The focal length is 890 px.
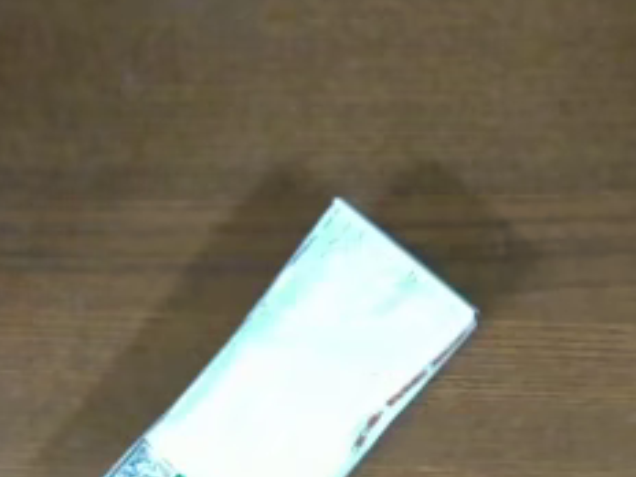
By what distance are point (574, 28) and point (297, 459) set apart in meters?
0.161

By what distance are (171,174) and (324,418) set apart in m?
0.102

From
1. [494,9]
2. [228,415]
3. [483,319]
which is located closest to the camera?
[228,415]

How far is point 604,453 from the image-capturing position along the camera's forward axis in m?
0.250

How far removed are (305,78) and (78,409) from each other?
0.125 m

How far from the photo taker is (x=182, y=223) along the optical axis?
11.49 inches

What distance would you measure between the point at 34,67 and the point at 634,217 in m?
0.198

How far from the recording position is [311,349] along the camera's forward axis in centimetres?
24.1

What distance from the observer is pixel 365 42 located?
29.5 cm

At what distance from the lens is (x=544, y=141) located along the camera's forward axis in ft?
0.907

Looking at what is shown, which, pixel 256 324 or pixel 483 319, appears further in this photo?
pixel 483 319

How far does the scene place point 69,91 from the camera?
31.0 cm

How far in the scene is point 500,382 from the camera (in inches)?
10.27

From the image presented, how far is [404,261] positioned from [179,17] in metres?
0.121

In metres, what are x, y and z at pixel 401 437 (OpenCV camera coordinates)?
(0.025, 0.059, 0.262)

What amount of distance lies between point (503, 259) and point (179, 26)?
0.130m

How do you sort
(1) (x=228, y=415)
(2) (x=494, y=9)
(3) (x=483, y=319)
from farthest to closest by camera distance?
(2) (x=494, y=9) → (3) (x=483, y=319) → (1) (x=228, y=415)

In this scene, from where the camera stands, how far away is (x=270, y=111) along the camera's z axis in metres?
0.296

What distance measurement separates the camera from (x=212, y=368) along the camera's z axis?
24.5 cm

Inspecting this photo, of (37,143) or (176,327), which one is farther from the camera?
(37,143)

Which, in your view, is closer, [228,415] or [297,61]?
[228,415]

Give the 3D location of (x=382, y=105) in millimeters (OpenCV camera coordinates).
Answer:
(21, -42, 289)

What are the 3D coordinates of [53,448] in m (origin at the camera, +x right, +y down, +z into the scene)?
(-0.079, 0.064, 0.282)
